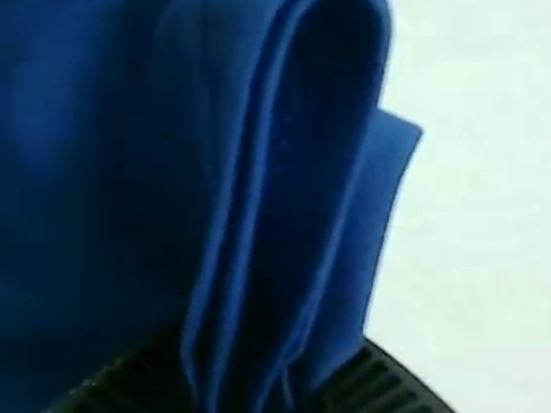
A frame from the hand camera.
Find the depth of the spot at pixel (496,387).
177 mm

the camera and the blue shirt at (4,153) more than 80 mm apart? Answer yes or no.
yes

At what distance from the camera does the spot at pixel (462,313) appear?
178 mm

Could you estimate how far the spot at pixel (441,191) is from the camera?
180 mm

